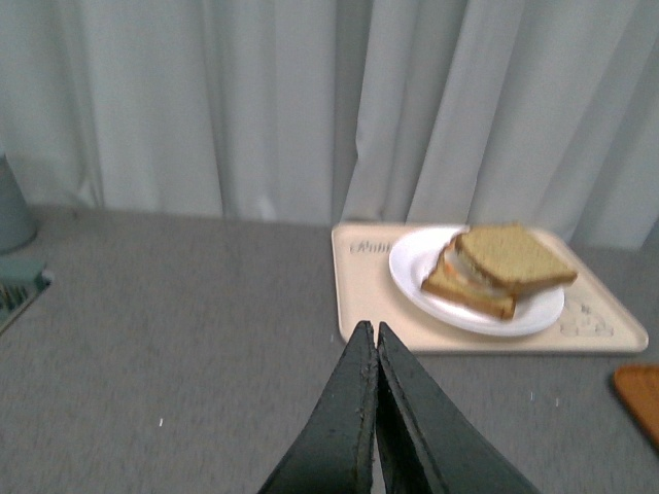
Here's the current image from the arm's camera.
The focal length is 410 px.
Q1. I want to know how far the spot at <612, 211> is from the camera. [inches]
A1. about 26.5 in

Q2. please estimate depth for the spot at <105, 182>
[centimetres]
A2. about 65.7 cm

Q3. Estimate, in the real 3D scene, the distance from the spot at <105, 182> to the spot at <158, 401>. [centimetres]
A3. about 42.0 cm

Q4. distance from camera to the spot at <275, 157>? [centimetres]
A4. about 63.0 cm

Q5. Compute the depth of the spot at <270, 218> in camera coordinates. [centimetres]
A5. about 68.9 cm

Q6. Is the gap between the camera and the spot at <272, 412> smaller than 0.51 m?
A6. yep

